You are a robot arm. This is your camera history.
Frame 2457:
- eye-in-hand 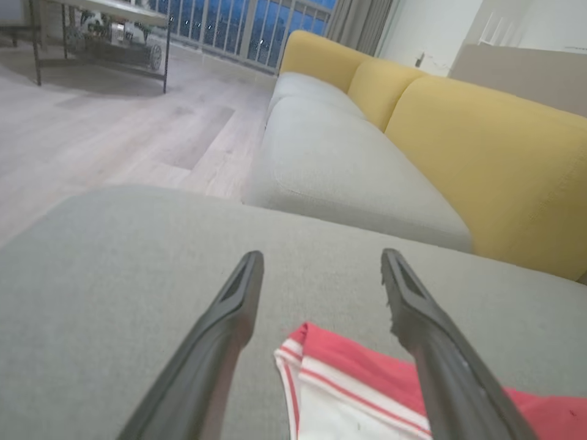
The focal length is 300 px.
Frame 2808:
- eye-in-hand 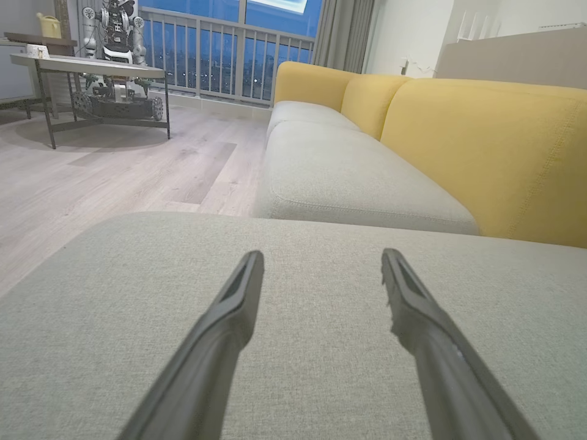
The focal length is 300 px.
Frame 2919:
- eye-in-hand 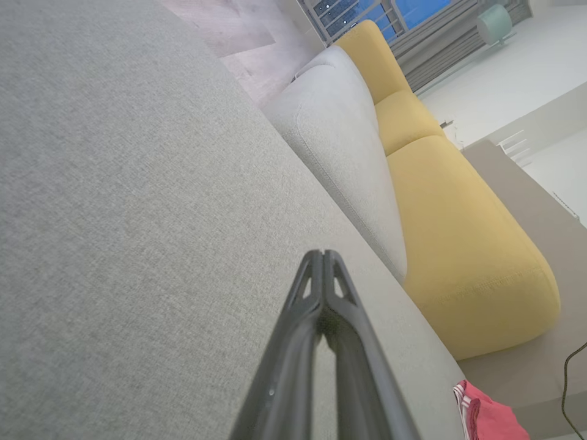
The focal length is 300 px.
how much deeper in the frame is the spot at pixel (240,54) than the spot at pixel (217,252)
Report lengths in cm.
130.4 centimeters
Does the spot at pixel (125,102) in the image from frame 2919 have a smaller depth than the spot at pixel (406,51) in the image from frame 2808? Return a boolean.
true
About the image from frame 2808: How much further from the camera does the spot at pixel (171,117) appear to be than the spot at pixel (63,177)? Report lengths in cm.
155.4 centimeters
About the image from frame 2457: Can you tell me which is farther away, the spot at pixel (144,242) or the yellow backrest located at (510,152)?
the yellow backrest located at (510,152)
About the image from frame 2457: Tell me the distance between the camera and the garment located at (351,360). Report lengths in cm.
23.1 centimeters
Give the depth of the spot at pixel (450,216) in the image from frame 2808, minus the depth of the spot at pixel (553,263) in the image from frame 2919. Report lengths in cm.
-20.4 centimeters
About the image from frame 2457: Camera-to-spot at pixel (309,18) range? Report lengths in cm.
338.9 centimeters
